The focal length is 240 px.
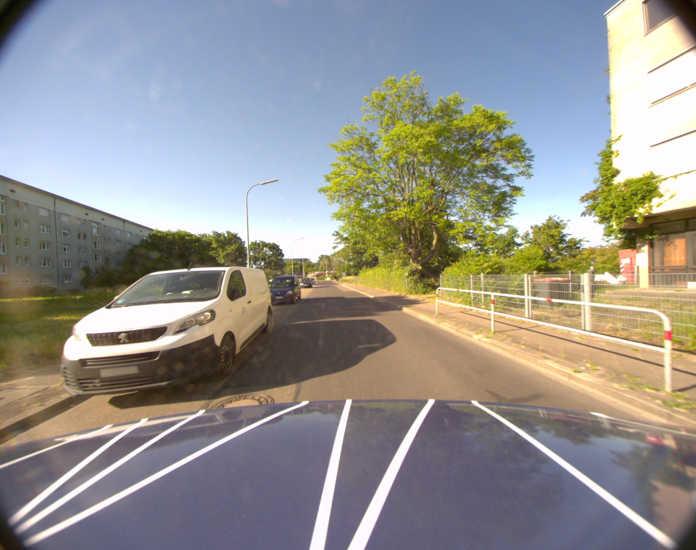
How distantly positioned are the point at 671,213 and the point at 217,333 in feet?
48.3

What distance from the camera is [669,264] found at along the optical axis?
9.99 meters

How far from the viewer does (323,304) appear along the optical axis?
14.3 m

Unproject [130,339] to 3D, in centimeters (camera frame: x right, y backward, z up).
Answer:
(-274, -305, -77)

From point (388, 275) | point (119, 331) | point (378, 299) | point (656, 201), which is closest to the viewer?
point (119, 331)

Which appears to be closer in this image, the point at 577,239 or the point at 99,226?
the point at 577,239

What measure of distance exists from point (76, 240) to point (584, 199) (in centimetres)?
7315

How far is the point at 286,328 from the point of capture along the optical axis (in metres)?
8.21

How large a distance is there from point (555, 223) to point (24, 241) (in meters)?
77.8

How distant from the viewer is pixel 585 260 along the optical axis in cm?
3433

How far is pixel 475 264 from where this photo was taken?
9830 millimetres

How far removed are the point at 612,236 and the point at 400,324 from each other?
10.1 metres

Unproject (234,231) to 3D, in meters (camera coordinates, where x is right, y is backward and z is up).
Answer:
(-23.73, -50.65, 9.50)

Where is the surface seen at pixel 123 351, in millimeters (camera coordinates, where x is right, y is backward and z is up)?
(-2745, -2973, -893)

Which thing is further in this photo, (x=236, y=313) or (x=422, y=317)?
(x=422, y=317)

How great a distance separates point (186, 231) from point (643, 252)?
224 feet

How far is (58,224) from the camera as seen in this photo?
40585 mm

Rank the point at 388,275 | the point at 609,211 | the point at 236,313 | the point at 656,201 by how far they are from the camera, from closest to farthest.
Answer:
the point at 236,313
the point at 656,201
the point at 609,211
the point at 388,275

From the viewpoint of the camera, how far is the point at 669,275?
32.4 ft

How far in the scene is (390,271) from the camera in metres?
20.3

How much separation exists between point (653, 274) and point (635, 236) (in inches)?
69.0

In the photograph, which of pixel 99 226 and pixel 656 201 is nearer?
pixel 656 201

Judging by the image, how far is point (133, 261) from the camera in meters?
41.4
